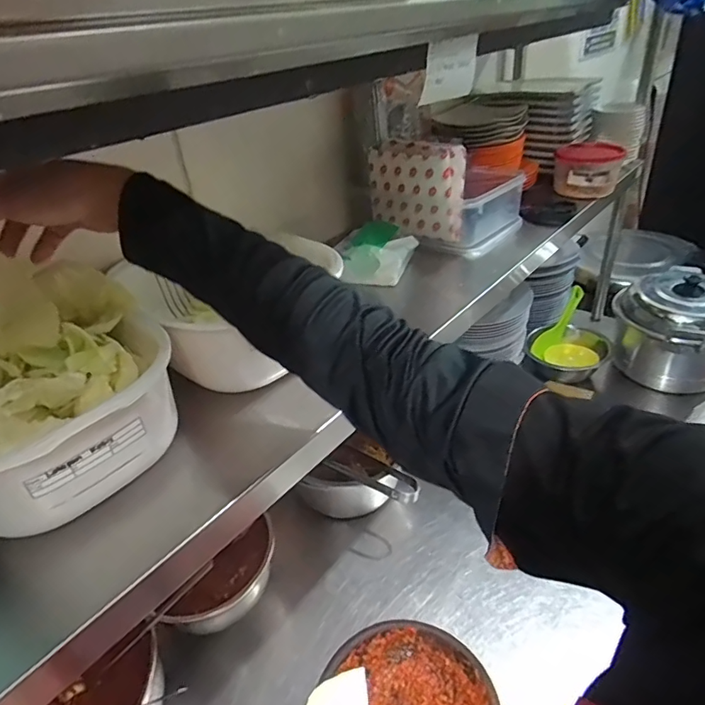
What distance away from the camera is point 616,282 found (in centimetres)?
120.9

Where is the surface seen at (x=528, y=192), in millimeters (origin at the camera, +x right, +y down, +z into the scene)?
(313, -284, 883)

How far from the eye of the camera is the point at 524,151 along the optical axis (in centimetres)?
90.5

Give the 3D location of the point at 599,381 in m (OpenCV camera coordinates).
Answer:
(0.495, 0.059, 0.995)

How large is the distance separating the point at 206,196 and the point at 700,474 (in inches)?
27.91

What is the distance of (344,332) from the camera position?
31.9 centimetres

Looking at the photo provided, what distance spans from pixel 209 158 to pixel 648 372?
846 millimetres

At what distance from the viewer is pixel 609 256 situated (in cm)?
123.4

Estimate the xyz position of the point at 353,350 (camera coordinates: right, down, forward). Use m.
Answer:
(0.001, -0.001, 0.319)

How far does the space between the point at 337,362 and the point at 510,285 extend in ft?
2.62

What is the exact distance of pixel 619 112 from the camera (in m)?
0.89

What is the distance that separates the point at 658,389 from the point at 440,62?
30.94 inches

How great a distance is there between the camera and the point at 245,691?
2.270ft

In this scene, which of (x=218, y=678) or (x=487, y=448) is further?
(x=218, y=678)

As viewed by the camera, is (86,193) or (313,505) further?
(313,505)

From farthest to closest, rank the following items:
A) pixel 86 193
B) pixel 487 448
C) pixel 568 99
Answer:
pixel 568 99 → pixel 86 193 → pixel 487 448

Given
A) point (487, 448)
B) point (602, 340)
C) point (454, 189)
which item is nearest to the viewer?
point (487, 448)

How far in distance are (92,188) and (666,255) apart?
1.33 meters

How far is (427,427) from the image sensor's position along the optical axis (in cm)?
29.8

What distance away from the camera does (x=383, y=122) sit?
738 mm

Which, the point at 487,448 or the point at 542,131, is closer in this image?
the point at 487,448

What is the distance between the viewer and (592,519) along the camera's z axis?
9.15 inches

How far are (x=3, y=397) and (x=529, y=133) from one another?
0.90m
